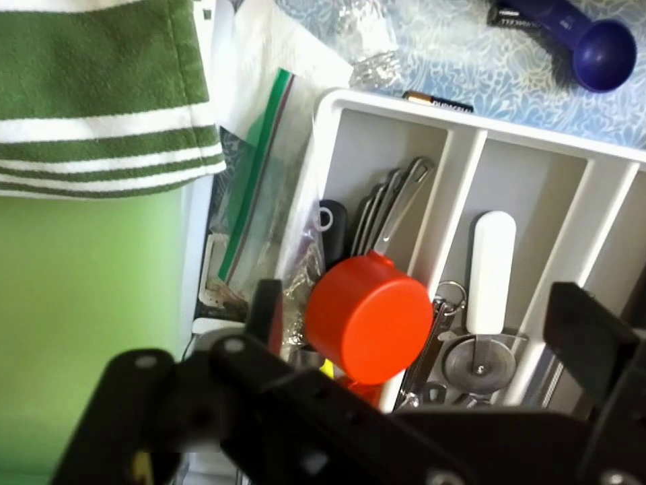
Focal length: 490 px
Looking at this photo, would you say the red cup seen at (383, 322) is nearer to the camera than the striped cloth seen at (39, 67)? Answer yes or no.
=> no
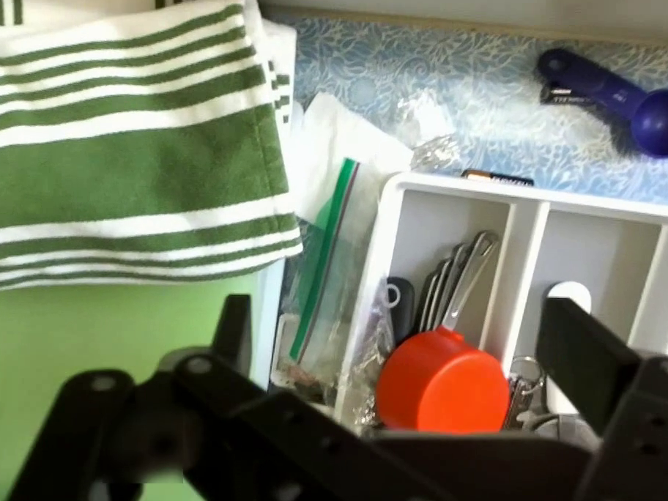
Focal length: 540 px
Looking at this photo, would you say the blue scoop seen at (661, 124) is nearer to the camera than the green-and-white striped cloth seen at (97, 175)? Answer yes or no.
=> no
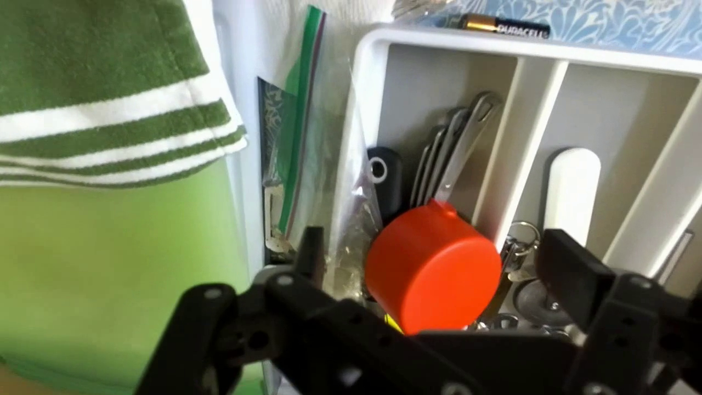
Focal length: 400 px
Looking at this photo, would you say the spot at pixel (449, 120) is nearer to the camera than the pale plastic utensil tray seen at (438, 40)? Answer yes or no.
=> no
